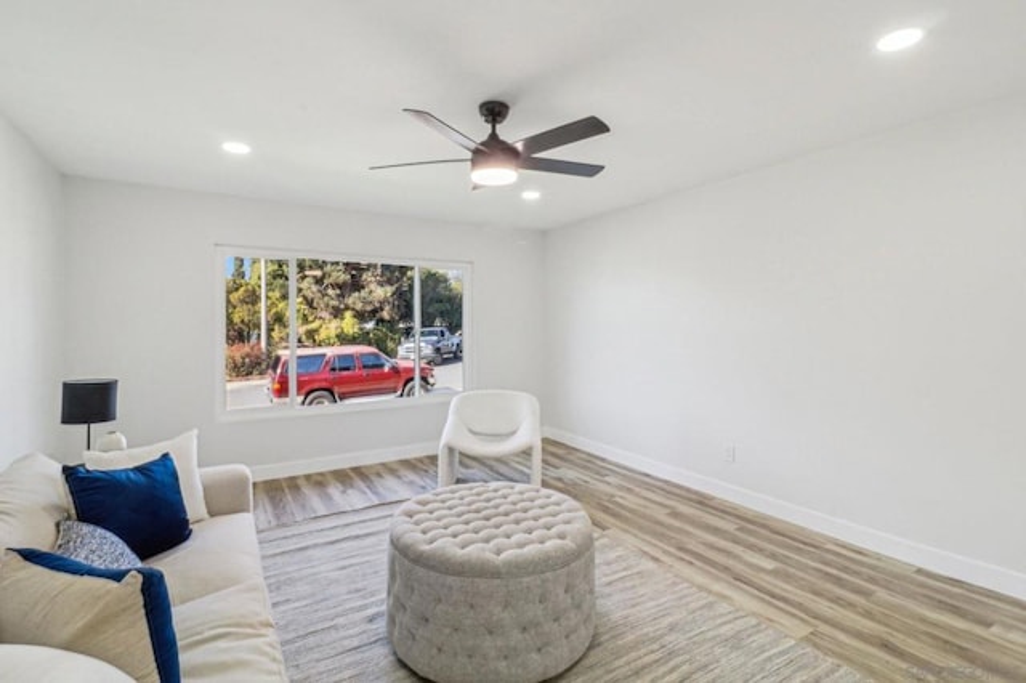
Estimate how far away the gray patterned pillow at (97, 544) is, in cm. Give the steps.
Edge pixels: (56, 534), (142, 562)
Actual span ≈ 28.8 cm
Span in pixels = √((142 − 56)² + (562 − 534)²) = 90 px
Focal length ≈ 500 px
Depth = focal length × actual span ÷ span in pixels = 500 × 28.8 ÷ 90 = 160.0 cm
